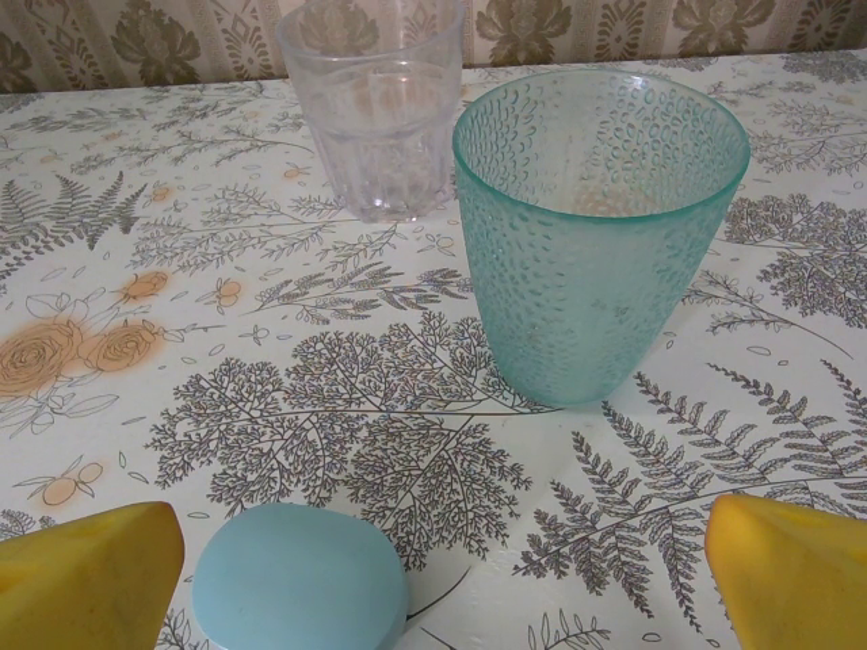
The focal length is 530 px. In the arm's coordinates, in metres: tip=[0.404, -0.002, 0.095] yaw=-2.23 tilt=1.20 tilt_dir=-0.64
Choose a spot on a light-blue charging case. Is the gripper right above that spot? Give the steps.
Light-blue charging case: pixel (300, 581)
Going straight down, the gripper lands at: (462, 637)
Gap right in the picture ≈ -0.042 m
Gap up in the picture ≈ 0.009 m
Picture right, in the arm's axes = (cos(yaw), sin(yaw)) = (cos(-2.23), sin(-2.23)) = (-0.612, -0.790)
Picture up, in the arm's axes = (-sin(yaw), cos(yaw)) = (0.790, -0.612)
Move = gap right * picture right + gap up * picture up = -0.042 * (-0.612, -0.790) + 0.009 * (0.790, -0.612) = (0.033, 0.028) m
Goal = tip + move = (0.404, -0.002) + (0.033, 0.028) = (0.437, 0.026) m
Length of the move = sqrt(0.033^2 + 0.028^2) = 0.043 m
Lined up (within 0.02 m)? 0.043 >= 0.02, so no
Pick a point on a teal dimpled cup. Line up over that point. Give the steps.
Teal dimpled cup: pixel (596, 237)
Going straight down, the gripper lands at: (462, 637)
Gap right in the picture ≈ 0.037 m
Gap up in the picture ≈ 0.058 m
Picture right, in the arm's axes = (cos(yaw), sin(yaw)) = (cos(-2.23), sin(-2.23)) = (-0.612, -0.790)
Picture up, in the arm's axes = (-sin(yaw), cos(yaw)) = (0.790, -0.612)
Move = gap right * picture right + gap up * picture up = 0.037 * (-0.612, -0.790) + 0.058 * (0.790, -0.612) = (0.023, -0.065) m
Goal = tip + move = (0.404, -0.002) + (0.023, -0.065) = (0.427, -0.067) m
Length of the move = sqrt(0.023^2 + (-0.065)^2) = 0.069 m
Lined up before the move (within 0.02 m)? 0.069 >= 0.02, so no
